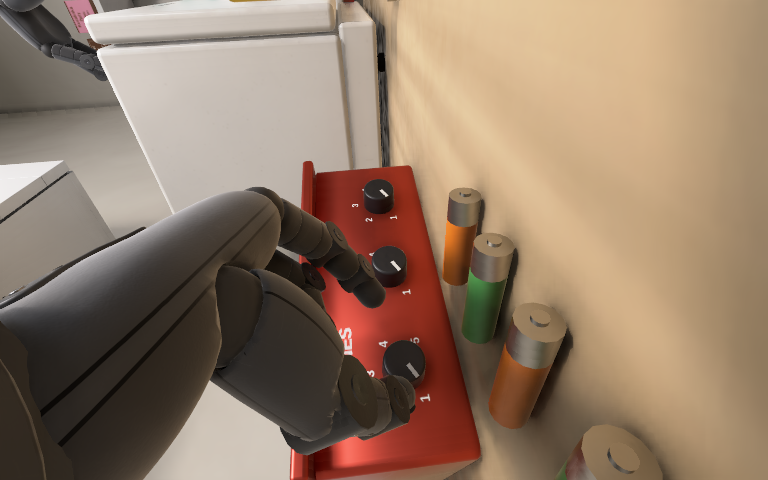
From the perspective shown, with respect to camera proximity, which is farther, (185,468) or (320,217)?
(185,468)

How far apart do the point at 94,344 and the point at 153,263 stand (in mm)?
20

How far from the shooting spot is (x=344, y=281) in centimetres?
18.3

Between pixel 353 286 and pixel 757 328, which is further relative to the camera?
pixel 353 286

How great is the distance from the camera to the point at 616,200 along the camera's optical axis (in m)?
0.073

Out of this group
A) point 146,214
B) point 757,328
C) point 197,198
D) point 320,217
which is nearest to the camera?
point 757,328

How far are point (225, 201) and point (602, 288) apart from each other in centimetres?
10.4

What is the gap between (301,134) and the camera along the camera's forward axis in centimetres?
48.4

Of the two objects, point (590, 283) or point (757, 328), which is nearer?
point (757, 328)

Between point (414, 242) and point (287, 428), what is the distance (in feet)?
0.625

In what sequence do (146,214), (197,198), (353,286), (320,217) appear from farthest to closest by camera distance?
(146,214)
(197,198)
(320,217)
(353,286)

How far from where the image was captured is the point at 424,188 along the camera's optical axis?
0.279 metres

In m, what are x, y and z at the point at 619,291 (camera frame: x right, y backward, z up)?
(0.050, -0.075, -0.011)

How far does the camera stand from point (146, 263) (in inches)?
2.69

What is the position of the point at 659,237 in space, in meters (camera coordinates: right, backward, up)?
(0.050, -0.063, 0.000)

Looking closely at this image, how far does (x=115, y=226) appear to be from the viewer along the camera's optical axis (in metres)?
0.831

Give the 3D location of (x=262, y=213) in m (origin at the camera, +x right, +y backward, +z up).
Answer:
(-0.039, -0.112, 0.008)

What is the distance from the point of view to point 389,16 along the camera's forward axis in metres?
0.384

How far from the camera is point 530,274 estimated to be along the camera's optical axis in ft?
0.374

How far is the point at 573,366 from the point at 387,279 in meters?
0.153

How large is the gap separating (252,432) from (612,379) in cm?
47.1

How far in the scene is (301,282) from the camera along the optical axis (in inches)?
6.51
